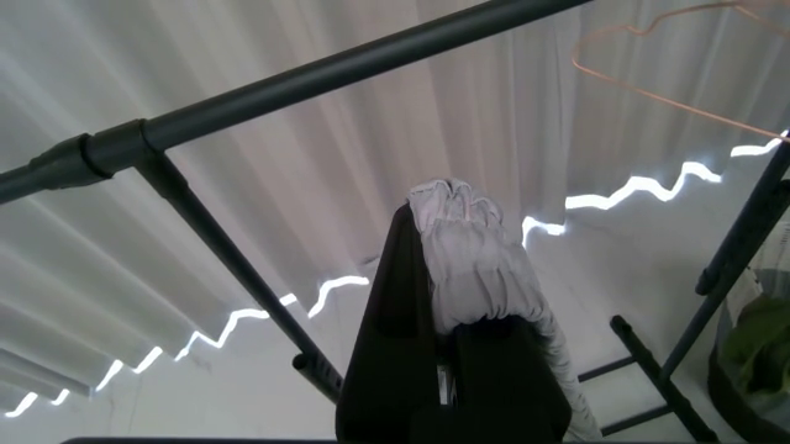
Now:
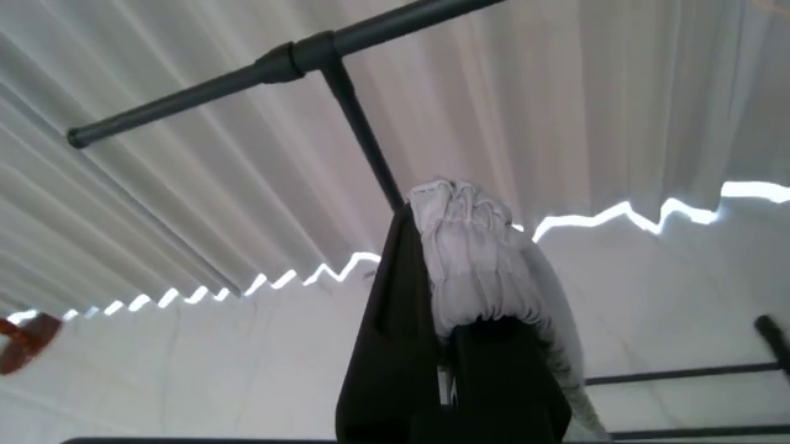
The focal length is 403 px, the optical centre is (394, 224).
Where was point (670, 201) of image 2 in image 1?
[528, 219]
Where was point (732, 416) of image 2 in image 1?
[607, 410]
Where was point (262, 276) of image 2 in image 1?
[117, 363]
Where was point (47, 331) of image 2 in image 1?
out of view
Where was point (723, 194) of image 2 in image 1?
[567, 208]
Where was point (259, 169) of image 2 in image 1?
[95, 241]
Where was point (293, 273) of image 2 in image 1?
[158, 350]
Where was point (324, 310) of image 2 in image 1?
[201, 388]
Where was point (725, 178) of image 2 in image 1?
[566, 194]
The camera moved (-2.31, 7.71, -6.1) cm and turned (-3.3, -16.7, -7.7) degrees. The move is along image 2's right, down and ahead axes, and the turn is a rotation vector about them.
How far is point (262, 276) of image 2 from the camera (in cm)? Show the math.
Same point in image 1: (117, 363)
Lens distortion: small
With the camera's turn undone = (117, 363) rotated by (3.3, 16.7, 7.7) degrees = (255, 295)
Parallax in y = 295 - 276 = 19 px
Pixels from centre = 295 - 224 = 71 px
Depth = (focal length · move down - pixels from centre · move ahead) / parallax = (403 · 7.71 - 71 · (-6.1)) / 19 = (3107.13 - (-433.1)) / 19 = 3540.23 / 19 = 186.3 cm
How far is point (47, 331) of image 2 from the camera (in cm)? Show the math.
Same point in image 1: out of view, so can't triangulate
Depth by eye ≈ 218.2 cm
